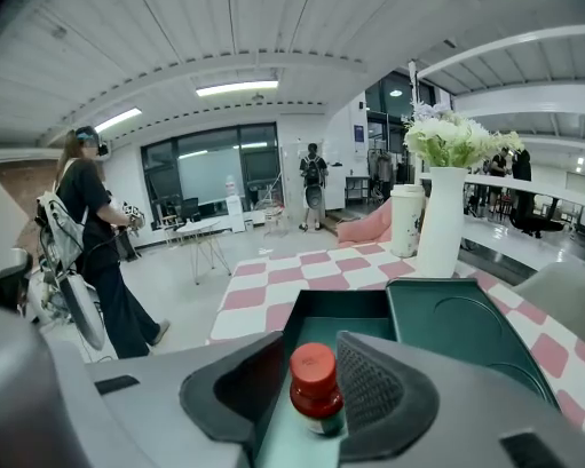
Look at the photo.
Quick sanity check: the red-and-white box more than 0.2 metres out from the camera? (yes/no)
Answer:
Not visible.
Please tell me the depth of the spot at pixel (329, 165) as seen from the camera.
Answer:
3.98 metres.
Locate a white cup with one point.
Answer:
(404, 220)
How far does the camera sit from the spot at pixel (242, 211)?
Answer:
4.04 metres.
